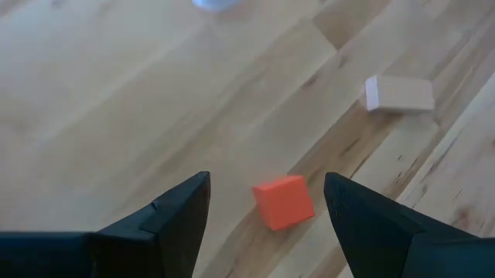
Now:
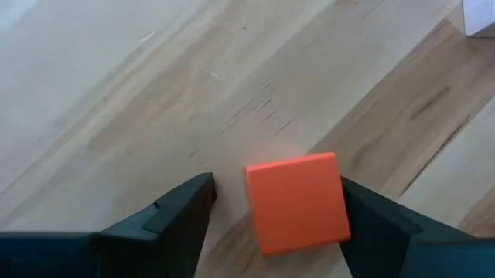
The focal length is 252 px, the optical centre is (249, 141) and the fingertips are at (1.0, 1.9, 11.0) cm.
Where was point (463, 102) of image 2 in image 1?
[366, 147]
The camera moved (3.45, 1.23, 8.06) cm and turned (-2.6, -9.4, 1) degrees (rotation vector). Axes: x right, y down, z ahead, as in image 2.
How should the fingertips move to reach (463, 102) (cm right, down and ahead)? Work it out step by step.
Match in image 1: (366, 147)
Lens distortion: small
With the camera's turn undone = (366, 147) rotated by (2.6, 9.4, -1) degrees = (421, 133)
Disparity in x = 421 - 463 = -42 px
Pixels from centre = 421 - 249 = 172 px
Depth = (focal length · move right - pixels from centre · move ahead) / disparity = (252 · 3.45 - 172 · 8.06) / (-42) = (869.4 - 1386.32) / (-42) = -516.92 / (-42) = 12.3 cm
Right of the camera ≈ 10.6 cm
Down from the camera ≈ -2.0 cm
Offset = (right, down, depth) - fingertips = (10.6, -2.0, 12.3) - (1.0, 1.9, 11.0) = (9.6, -3.9, 1.3) cm
Would the fingertips close on that exact spot? no
